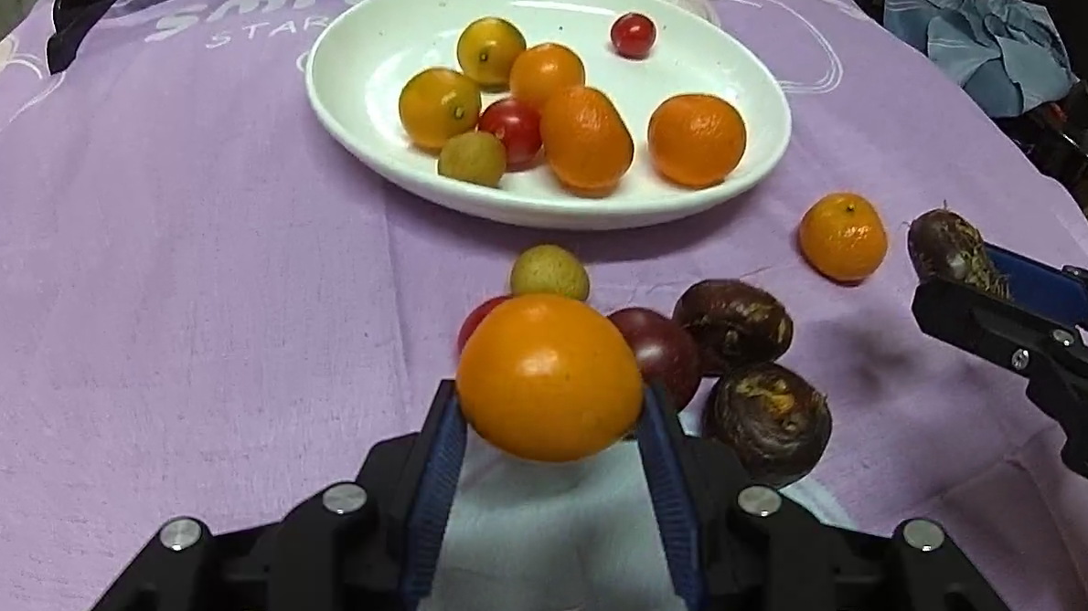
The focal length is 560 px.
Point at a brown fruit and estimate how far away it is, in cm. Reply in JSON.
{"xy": [947, 247], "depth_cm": 13.7}
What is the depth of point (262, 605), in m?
0.062
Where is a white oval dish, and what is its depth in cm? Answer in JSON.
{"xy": [367, 64], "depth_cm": 29.2}
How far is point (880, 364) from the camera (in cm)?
20.5
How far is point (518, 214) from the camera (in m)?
0.199
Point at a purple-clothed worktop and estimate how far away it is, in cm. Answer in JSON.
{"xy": [92, 310], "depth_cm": 16.9}
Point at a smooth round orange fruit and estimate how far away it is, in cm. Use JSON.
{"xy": [549, 376], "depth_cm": 10.0}
